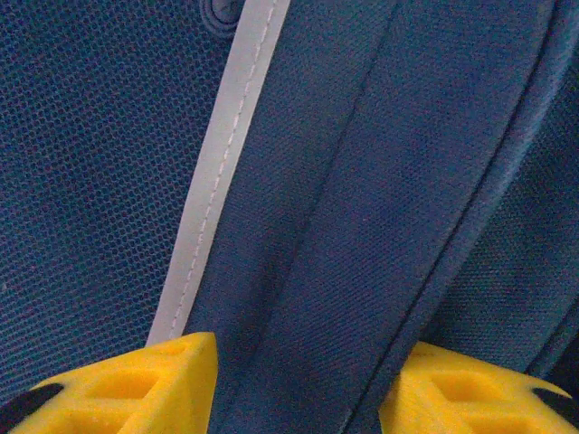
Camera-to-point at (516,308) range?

9.2 cm.

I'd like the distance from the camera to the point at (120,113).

10.1 cm.

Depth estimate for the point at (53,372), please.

11.2 cm.

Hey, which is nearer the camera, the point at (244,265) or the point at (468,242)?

The point at (468,242).

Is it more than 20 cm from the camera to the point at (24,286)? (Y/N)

N.

